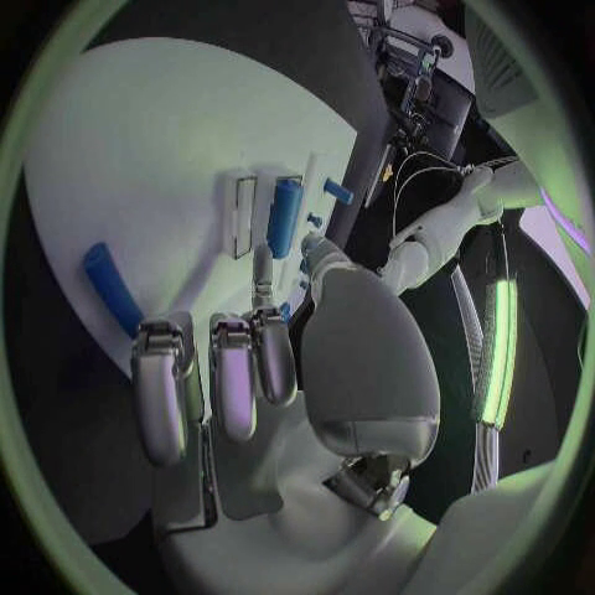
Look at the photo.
Depth-wise, which is further back, the spot at pixel <414, 260> or the spot at pixel <306, 203>? The spot at pixel <414, 260>
Camera-to-spot at pixel <357, 124> range? About 23 cm
Estimate the camera's range to the spot at pixel <337, 119>. About 17 cm
Which is the closer of the two, the spot at pixel <215, 128> or the spot at pixel <289, 127>? The spot at pixel <215, 128>
Looking at this photo, what's the depth of the spot at pixel <222, 257>? About 14 cm
I want to know how far the spot at pixel <215, 128> is from the spot at pixel <357, 124>. About 28 cm
Measure the straight-line distance from the spot at pixel <289, 127> to the spot at pixel <414, 260>. About 33 cm
